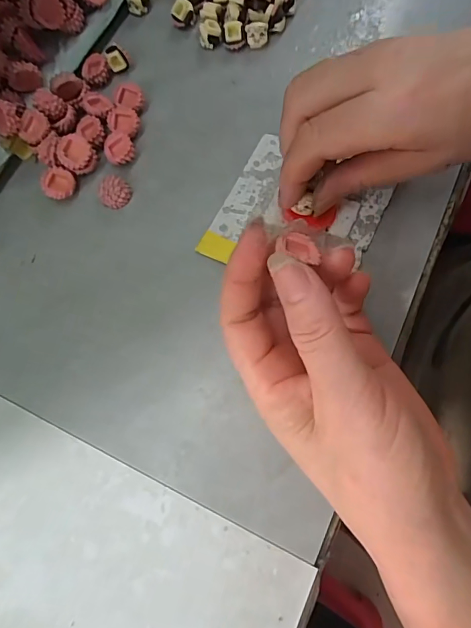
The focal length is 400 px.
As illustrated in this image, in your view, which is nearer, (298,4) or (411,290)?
(411,290)

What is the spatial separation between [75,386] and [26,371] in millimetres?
30

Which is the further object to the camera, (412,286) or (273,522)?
(412,286)

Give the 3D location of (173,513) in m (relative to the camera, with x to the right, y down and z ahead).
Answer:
(-0.031, 0.099, 0.204)

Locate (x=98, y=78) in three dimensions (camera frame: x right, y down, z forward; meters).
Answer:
(-0.094, -0.162, 0.275)

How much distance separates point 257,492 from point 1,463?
0.136 meters

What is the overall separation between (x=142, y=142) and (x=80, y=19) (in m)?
0.098

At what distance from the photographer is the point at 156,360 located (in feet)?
0.739

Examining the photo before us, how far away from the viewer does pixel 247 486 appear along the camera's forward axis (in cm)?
20.4

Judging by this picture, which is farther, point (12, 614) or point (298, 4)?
point (298, 4)

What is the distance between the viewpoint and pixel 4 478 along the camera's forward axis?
8.47 inches

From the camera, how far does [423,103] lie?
0.168 meters

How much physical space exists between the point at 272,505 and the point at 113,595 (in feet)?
0.283

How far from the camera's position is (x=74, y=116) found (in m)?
0.262

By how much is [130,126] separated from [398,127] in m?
0.169

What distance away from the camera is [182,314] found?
230 millimetres

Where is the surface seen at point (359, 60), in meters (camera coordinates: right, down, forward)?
(0.056, -0.114, 0.178)

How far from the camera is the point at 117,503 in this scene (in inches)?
8.12

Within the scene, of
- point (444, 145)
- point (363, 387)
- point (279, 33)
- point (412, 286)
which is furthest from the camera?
point (279, 33)

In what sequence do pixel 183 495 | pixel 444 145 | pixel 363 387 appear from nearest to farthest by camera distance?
pixel 363 387
pixel 444 145
pixel 183 495

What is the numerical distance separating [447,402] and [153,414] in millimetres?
196

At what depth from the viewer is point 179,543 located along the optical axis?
7.85 inches

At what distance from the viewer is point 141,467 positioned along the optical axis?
0.211 metres
